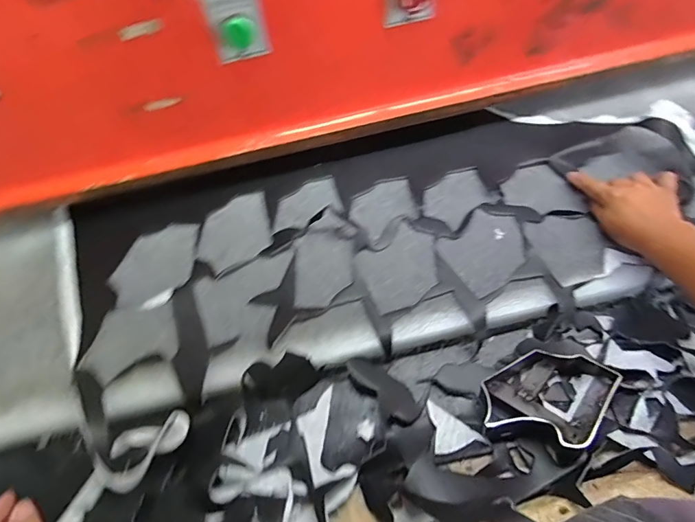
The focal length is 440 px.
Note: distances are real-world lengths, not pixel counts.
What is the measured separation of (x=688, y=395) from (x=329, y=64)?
1.933ft

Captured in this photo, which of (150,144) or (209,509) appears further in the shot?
(150,144)

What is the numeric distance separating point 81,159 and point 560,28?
72.8 cm

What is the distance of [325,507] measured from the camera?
44.6 centimetres

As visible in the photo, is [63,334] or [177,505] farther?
[63,334]

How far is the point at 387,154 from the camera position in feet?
2.386

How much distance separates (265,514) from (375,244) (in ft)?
1.143

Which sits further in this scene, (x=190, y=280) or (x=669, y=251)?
(x=190, y=280)

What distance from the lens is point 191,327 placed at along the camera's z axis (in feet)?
1.841

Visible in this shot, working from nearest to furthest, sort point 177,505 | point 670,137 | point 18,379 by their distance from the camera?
point 177,505 < point 18,379 < point 670,137

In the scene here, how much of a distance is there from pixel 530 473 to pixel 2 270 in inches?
28.80

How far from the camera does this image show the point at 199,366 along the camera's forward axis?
0.533 m

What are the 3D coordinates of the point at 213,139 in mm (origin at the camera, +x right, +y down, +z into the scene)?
(-209, -189, 676)

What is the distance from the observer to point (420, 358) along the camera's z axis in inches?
21.98

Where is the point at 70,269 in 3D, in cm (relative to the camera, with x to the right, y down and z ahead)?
(-39.5, 1.2, 61.2)

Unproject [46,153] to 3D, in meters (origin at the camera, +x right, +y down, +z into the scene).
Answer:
(-0.429, -0.153, 0.612)

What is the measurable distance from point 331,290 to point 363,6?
14.03 inches

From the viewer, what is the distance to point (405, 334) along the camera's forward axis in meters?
0.540

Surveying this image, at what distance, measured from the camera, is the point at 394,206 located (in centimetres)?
64.1

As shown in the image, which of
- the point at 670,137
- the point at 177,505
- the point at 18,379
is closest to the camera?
the point at 177,505

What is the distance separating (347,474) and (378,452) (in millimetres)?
41

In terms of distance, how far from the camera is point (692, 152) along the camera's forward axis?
637 mm

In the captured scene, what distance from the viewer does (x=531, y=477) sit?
45.1 centimetres
